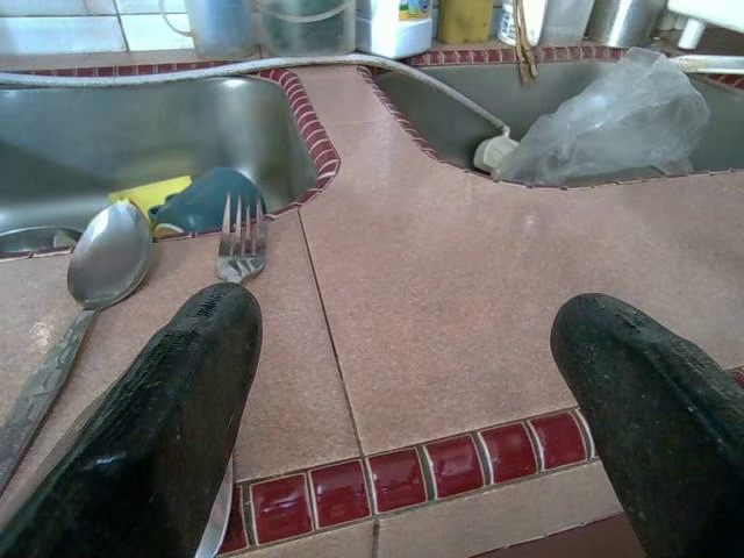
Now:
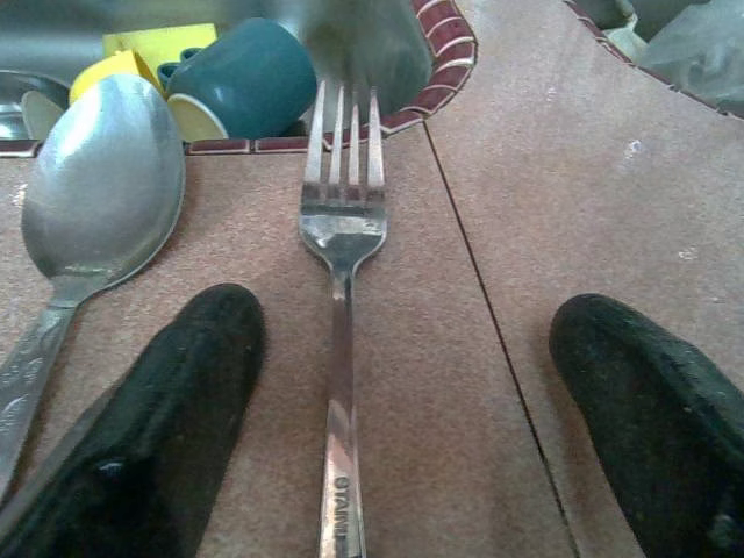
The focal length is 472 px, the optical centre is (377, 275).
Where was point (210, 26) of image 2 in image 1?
[186, 177]
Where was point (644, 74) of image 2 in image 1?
[449, 166]
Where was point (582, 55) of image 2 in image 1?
[409, 160]
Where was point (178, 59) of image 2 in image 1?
[162, 202]
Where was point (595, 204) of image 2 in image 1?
[394, 238]
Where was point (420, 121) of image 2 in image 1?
[296, 209]
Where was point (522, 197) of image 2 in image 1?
[350, 240]
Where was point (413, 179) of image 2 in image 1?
[286, 239]
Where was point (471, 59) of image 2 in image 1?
[334, 172]
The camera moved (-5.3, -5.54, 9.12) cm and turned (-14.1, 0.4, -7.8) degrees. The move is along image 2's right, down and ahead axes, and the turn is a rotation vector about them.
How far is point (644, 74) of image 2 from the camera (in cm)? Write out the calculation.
Match in image 1: (449, 166)
Lens distortion: small
Without the rotation = (449, 166) rotated by (14.1, -0.4, 7.8) degrees = (476, 46)
Shift in x = 476 − 644 = -168 px
Pixels from centre = 476 − 377 = 99 px
Depth = (focal length × move right − pixels from centre × move ahead) ÷ shift = (472 × (-5.3) − 99 × 9.12) ÷ (-168) = (-2501.6 − 902.88) ÷ (-168) = -3404.48 ÷ (-168) = 20.3 cm
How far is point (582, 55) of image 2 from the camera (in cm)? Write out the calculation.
Match in image 1: (409, 160)
Lens distortion: small
Without the rotation = (409, 160) rotated by (14.1, -0.4, 7.8) degrees = (434, 33)
Shift in x = 434 − 582 = -148 px
Pixels from centre = 434 − 377 = 57 px
Depth = (focal length × move right − pixels from centre × move ahead) ÷ shift = (472 × (-5.3) − 57 × 9.12) ÷ (-148) = (-2501.6 − 519.84) ÷ (-148) = -3021.44 ÷ (-148) = 20.4 cm
